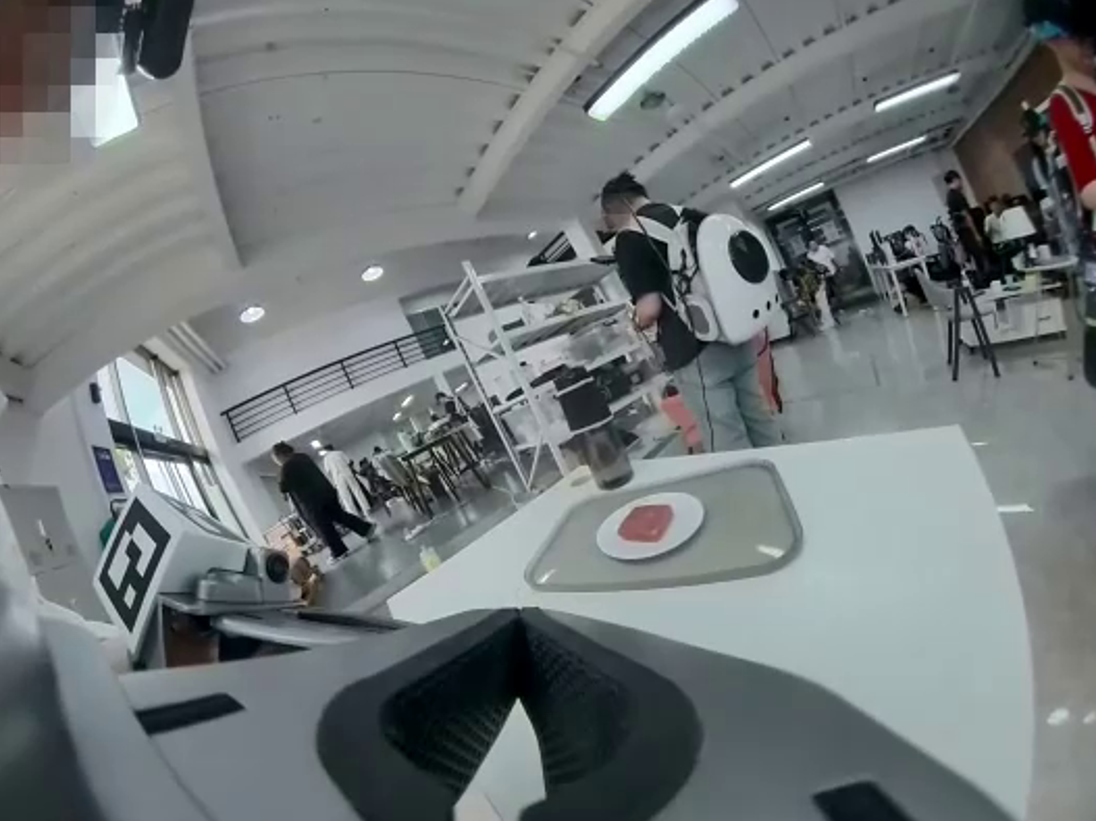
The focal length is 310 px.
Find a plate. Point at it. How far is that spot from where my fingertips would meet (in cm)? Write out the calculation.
Where the fingertips would meet: pixel (505, 601), depth ≈ 10.7 cm
Plate: pixel (689, 512), depth ≈ 39.7 cm
Ahead = object depth - fingertip depth = 39.7 - 10.7 = 29.0 cm
Right of the fingertips ≈ 23.2 cm
Down from the fingertips ≈ 2.7 cm
Total distance = √(ahead² + right² + down²) = √(29.0² + 23.2² + 2.7²) = 37.2 cm
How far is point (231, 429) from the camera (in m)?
4.874
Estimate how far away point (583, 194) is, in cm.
308.5
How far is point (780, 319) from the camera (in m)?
4.293
